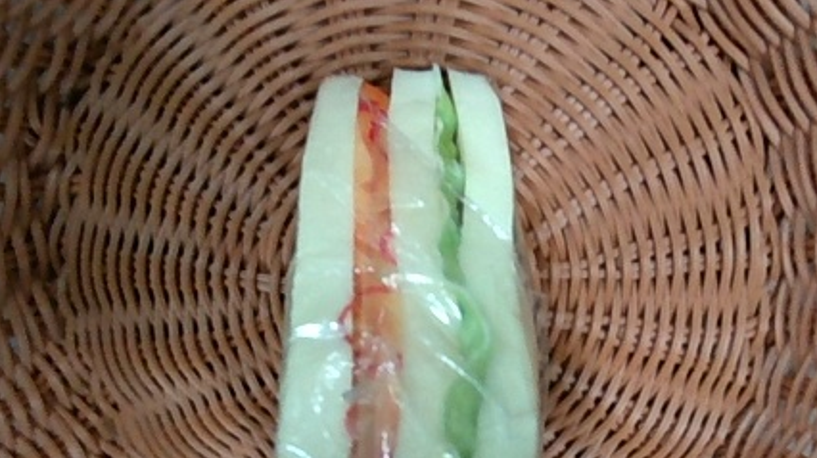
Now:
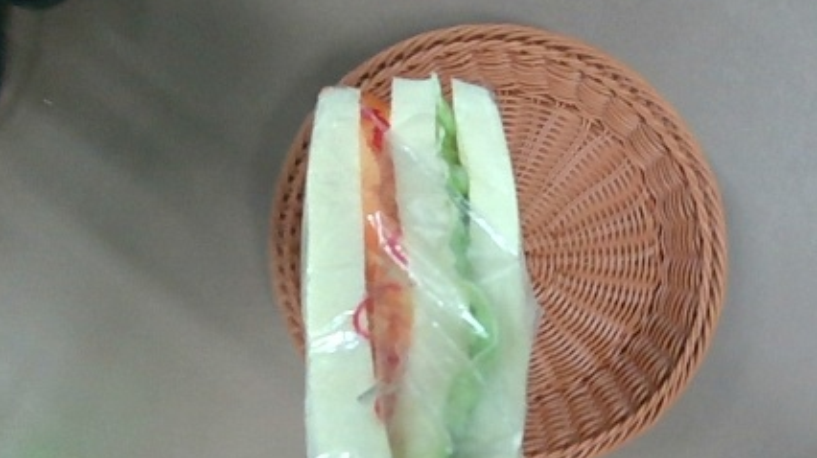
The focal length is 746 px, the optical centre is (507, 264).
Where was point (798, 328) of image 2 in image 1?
out of view
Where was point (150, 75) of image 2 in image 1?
out of view
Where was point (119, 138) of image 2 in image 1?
out of view
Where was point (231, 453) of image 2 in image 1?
out of view
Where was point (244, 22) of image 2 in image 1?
out of view
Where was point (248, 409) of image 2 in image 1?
out of view
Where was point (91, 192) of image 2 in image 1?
out of view
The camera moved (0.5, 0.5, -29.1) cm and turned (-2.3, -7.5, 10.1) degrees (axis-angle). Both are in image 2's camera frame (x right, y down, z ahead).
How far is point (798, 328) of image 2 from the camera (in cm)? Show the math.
In image 1: out of view, so can't triangulate
Estimated depth ≈ 51.1 cm
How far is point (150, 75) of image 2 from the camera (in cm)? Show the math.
In image 1: out of view, so can't triangulate
Estimated depth ≈ 52.7 cm
